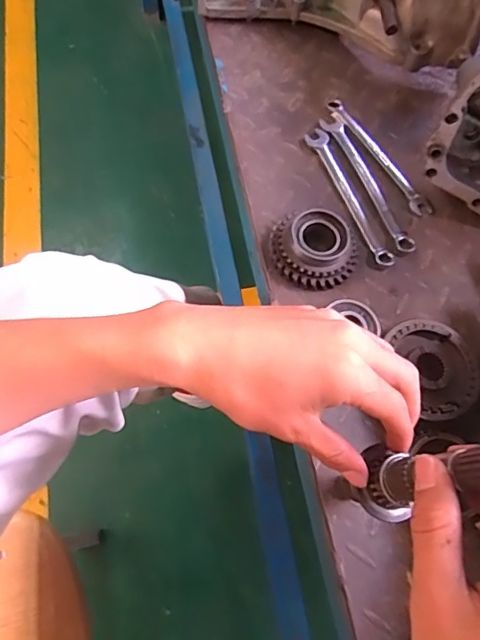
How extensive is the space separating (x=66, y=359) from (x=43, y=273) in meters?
0.110

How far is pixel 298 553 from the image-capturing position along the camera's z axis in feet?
3.043

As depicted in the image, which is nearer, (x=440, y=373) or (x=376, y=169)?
(x=440, y=373)

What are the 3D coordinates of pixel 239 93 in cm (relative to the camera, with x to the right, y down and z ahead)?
(0.0, -23.5, 51.0)

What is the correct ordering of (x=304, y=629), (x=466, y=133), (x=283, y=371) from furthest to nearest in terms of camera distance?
(x=304, y=629) > (x=466, y=133) > (x=283, y=371)

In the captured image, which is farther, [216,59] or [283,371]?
[216,59]

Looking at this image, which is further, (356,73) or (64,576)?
(64,576)

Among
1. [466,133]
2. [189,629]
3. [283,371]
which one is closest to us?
[283,371]

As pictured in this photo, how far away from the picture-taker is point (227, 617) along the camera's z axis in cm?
93.4

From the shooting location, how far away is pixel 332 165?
485mm

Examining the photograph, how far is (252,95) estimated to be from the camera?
1.669 ft

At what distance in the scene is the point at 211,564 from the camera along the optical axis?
3.120 ft

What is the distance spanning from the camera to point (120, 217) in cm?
128.2

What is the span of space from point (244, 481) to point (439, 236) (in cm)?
62.4

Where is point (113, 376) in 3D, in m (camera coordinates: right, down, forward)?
(-0.071, 0.031, 0.291)

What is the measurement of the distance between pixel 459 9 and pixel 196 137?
2.009 ft

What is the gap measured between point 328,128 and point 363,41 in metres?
0.120

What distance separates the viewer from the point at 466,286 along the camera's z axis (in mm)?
453

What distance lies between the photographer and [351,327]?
0.928 ft

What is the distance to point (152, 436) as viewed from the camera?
3.314ft

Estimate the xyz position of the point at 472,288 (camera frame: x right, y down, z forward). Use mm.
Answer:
(206, -29, 453)

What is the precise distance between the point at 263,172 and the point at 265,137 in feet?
0.146

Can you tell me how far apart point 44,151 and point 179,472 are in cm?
89.8
